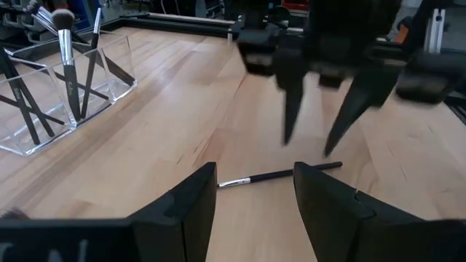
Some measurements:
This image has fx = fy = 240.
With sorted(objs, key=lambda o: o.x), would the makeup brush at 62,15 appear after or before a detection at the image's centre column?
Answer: before
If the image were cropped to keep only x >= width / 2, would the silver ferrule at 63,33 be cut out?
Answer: yes
